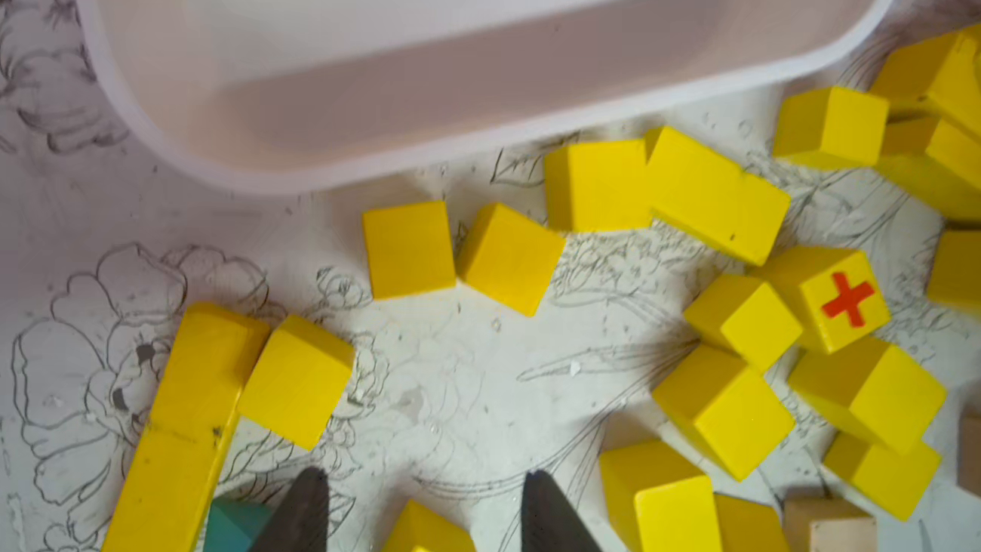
Gripper direction (vertical, image) to get closer to the teal block @ (234, 519): down.
Horizontally in the image, the teal block @ (234, 519) is, relative to the white tub @ (470, 4), to the left.
For the white tub @ (470, 4) to end up where the yellow cube @ (656, 485) is, the camera-frame move is 6.5cm to the right, 17.1cm down and 2.6cm back.
